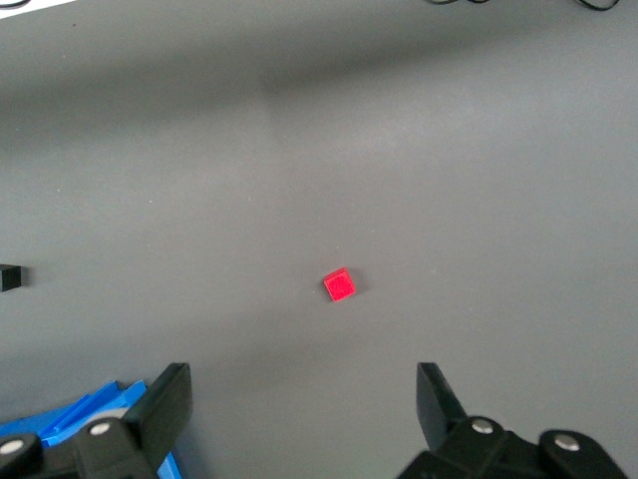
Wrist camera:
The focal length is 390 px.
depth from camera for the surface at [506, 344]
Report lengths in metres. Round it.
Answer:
0.62
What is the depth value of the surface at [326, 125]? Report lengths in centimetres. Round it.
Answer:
58
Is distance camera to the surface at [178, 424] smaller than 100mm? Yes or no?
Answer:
no
